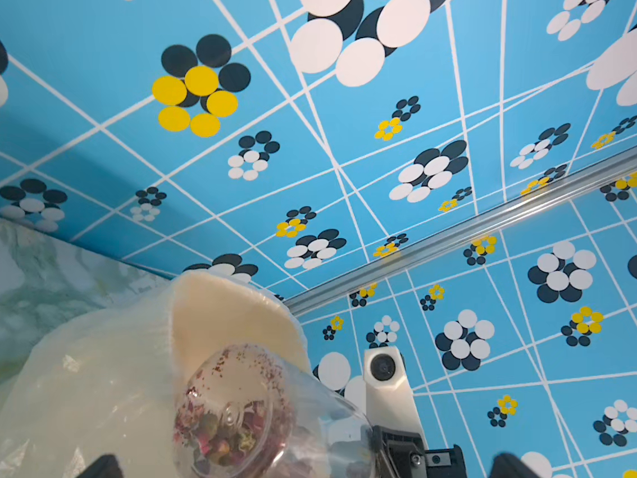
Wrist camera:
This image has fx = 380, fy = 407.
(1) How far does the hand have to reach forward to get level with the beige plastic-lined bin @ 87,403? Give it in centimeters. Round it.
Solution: 9
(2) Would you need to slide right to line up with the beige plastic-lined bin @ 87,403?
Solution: no
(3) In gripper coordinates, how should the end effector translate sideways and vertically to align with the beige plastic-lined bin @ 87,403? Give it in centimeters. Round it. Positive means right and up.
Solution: (-12, -7)
